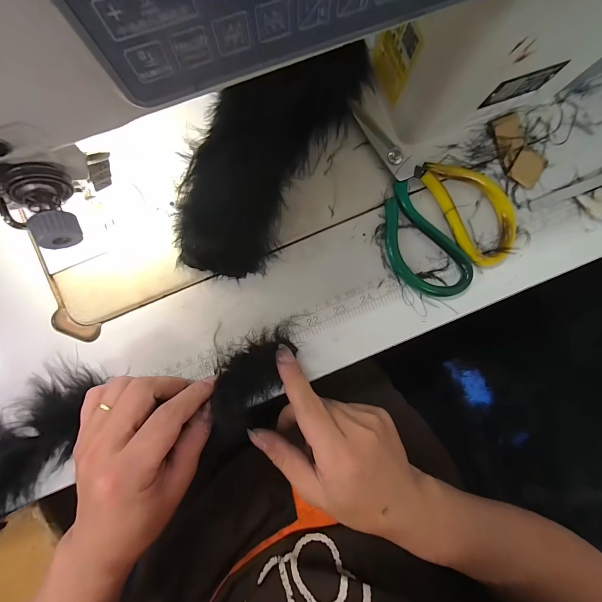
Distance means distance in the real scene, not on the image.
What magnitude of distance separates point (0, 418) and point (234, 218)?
0.259 metres

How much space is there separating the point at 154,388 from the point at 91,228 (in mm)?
148

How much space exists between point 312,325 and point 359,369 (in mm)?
238

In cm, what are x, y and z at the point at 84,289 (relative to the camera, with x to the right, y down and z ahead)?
(-18.8, -1.0, 24.8)

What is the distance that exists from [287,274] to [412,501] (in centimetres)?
20.1

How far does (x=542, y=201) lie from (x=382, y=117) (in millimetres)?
162

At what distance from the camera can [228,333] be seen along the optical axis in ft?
0.812

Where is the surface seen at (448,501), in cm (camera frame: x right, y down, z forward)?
(12.1, 16.5, 23.6)

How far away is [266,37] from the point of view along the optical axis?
0.322 ft

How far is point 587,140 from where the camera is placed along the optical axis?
26.2cm

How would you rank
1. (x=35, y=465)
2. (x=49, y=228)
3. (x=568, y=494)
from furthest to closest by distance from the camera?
(x=568, y=494)
(x=35, y=465)
(x=49, y=228)

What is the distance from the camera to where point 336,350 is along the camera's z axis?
0.251 meters

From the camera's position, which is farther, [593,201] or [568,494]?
[568,494]

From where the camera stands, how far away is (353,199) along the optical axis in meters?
0.252

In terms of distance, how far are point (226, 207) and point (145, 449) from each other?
180 mm

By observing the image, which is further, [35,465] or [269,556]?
[269,556]

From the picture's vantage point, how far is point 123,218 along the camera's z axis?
250 millimetres

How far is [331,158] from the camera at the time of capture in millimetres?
254

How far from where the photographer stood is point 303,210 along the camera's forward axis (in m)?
0.251

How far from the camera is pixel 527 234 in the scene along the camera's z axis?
257mm

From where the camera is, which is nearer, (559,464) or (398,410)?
(398,410)

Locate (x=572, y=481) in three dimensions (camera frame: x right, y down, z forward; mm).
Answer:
(501, 333, 528)

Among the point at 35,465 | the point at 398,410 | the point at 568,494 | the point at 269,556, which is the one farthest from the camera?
the point at 568,494
